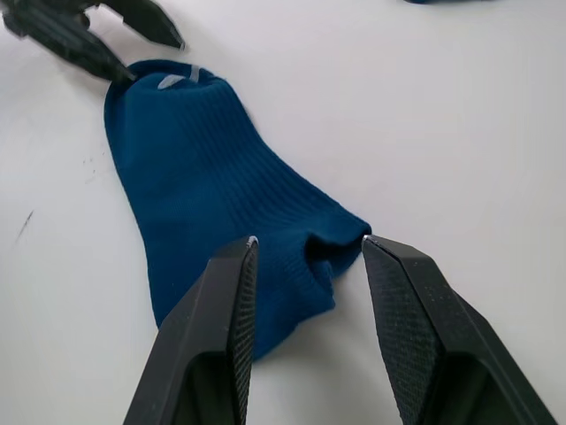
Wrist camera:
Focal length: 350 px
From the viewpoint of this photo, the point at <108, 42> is 10.2 in away.
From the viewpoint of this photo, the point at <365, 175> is 6.5 in away.
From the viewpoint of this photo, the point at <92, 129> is 8.4 in away.
